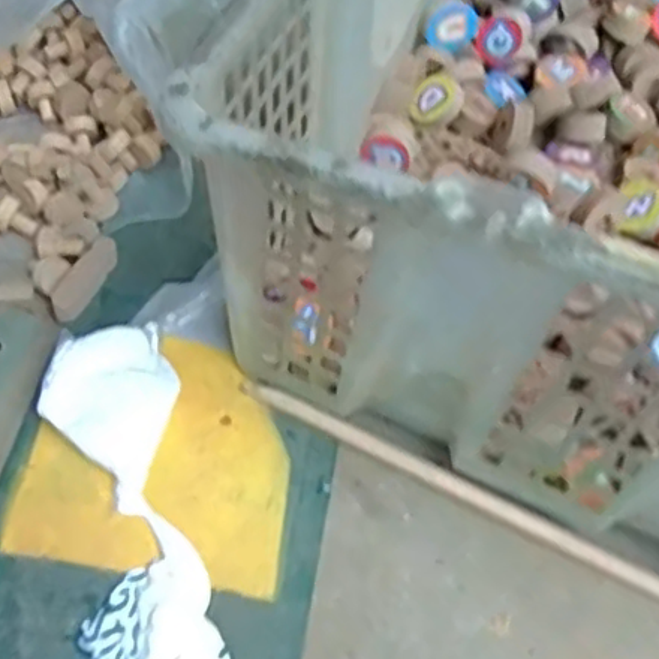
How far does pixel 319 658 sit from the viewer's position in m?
0.350

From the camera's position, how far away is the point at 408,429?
0.410 metres

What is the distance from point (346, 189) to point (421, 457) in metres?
0.182

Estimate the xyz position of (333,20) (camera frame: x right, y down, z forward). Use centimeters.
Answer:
(0.0, -14.2, 39.5)

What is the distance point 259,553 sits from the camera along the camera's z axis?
37.0cm

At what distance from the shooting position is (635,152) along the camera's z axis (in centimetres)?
53.9

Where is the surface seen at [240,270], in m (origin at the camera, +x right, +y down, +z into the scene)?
(-0.037, -0.024, 0.342)

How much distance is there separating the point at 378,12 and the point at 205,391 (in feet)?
0.711

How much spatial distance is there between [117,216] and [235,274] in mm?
133

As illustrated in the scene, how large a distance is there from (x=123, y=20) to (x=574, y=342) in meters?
0.283

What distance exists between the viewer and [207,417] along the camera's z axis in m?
0.398

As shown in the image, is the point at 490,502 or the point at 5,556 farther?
the point at 490,502

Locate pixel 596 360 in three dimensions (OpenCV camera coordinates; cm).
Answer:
(8.8, 1.0, 30.2)

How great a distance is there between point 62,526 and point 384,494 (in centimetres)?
14.7

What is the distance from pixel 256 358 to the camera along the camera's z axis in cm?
39.5

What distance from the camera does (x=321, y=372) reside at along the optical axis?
0.381 meters

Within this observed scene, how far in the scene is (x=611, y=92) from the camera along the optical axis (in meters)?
0.541

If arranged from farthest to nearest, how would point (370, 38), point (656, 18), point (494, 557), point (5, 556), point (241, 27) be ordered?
point (656, 18) > point (370, 38) > point (494, 557) > point (5, 556) > point (241, 27)

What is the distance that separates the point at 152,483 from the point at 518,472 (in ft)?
0.525

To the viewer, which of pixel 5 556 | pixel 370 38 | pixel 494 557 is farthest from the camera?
pixel 370 38

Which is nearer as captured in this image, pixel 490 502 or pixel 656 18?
pixel 490 502

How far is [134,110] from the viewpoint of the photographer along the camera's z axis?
464mm
